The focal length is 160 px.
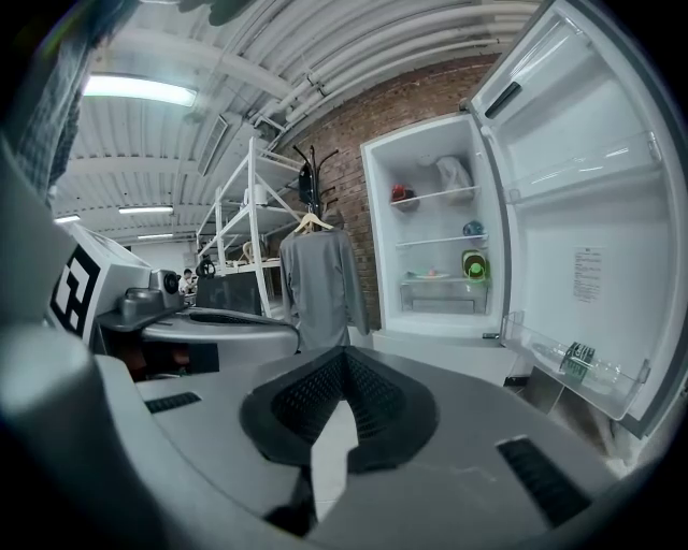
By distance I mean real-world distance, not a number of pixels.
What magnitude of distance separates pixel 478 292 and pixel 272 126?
8.545ft

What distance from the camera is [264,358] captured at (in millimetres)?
97

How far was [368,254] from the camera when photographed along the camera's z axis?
134.8 cm

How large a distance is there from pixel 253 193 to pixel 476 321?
1.457 meters

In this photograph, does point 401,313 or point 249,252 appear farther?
point 249,252

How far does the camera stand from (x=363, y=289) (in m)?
1.395

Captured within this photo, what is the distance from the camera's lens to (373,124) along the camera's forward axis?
1.133m

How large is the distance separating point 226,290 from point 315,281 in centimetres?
77.1

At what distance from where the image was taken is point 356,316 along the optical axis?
35.01 inches

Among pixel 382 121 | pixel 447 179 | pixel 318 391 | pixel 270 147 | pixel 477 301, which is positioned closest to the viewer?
pixel 318 391

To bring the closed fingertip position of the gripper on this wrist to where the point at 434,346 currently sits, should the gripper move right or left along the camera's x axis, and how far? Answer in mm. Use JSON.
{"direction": "right", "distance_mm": 335}

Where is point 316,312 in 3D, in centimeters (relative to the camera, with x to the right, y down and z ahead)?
(-16.1, 25.8, 96.2)

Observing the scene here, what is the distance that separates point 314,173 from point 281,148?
58.67 inches

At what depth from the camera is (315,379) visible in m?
0.071

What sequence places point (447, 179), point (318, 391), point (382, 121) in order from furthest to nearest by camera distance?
point (382, 121) → point (447, 179) → point (318, 391)

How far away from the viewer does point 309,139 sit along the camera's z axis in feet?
5.130

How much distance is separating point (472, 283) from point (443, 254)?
35.1 centimetres

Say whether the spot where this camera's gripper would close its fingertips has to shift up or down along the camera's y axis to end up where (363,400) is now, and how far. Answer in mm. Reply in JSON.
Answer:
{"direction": "down", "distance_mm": 20}

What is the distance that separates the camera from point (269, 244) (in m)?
2.002

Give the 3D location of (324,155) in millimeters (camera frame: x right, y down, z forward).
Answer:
(-196, -1177, 1472)

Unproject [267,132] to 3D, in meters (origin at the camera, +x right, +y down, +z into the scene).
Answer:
(-0.956, -1.726, 1.584)

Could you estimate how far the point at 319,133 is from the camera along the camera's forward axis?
57.95 inches

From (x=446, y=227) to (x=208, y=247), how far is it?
2.863 m

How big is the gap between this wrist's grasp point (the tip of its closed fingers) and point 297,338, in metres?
0.029

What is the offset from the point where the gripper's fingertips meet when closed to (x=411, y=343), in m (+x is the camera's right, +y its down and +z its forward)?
(0.264, 0.226, 0.453)

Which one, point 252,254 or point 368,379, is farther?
point 252,254

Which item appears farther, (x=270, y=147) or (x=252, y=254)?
(x=270, y=147)
